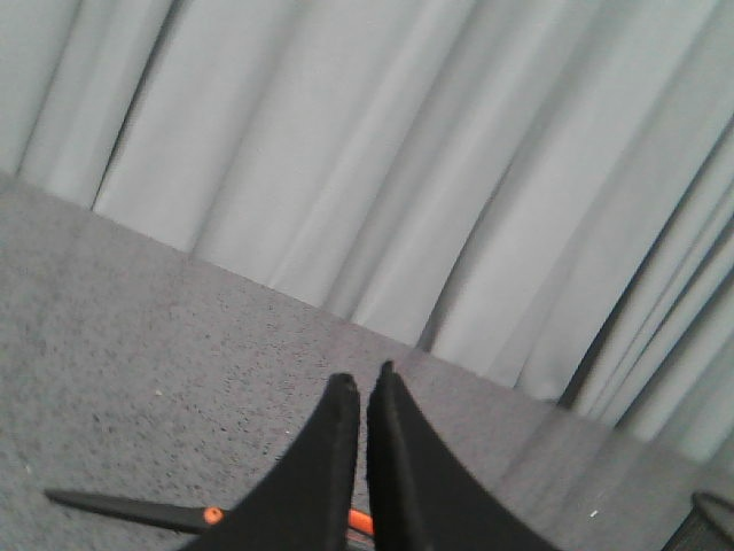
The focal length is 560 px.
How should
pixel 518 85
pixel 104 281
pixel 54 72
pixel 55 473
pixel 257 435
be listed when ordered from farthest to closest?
pixel 518 85
pixel 54 72
pixel 104 281
pixel 257 435
pixel 55 473

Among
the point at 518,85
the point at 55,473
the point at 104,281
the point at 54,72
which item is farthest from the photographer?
the point at 518,85

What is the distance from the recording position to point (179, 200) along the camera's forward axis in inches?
22.54

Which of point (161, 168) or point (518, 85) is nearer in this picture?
point (161, 168)

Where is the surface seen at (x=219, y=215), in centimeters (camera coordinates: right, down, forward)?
(-15.9, -4.0, 60.5)

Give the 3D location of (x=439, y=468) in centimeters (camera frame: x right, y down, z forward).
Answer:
(1.0, 3.0, 7.9)

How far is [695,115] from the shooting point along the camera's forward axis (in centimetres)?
68.4

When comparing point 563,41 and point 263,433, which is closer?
point 263,433

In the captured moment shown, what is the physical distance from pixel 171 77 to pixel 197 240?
16.5 centimetres

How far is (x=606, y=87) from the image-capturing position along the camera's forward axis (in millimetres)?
628

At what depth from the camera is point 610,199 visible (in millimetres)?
713

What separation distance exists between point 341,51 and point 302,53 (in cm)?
3.9

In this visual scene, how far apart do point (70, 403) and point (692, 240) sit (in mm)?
707

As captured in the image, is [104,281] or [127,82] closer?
[104,281]

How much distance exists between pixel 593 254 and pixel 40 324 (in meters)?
0.62

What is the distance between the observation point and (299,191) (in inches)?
23.52

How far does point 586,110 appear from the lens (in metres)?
0.63

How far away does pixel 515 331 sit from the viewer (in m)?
0.70

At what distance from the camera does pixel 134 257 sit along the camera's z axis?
522 mm

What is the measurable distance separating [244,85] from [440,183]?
22.8cm

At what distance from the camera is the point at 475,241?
693 mm

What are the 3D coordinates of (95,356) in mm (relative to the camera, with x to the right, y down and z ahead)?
(-176, 67, 370)

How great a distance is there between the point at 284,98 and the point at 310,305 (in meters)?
0.23
